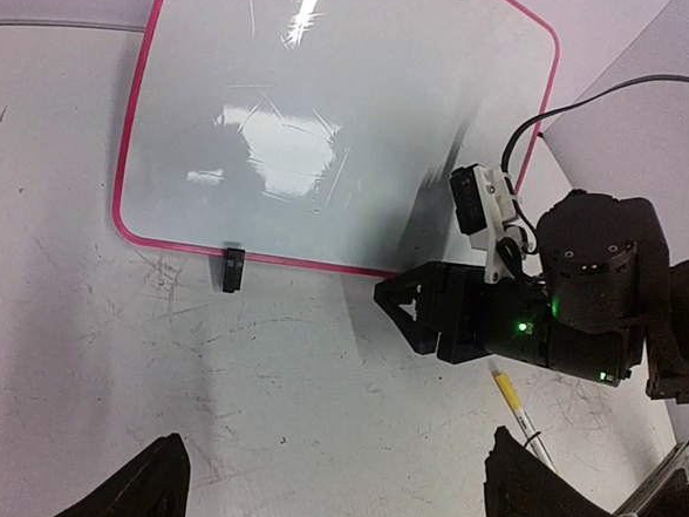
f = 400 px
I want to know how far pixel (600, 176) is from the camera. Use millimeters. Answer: approx. 717 mm
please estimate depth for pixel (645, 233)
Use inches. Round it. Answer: approx. 6 in
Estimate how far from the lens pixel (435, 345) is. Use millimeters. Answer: approx. 280 mm
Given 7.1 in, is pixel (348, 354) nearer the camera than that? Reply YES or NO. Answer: NO
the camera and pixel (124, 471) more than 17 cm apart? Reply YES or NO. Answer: NO
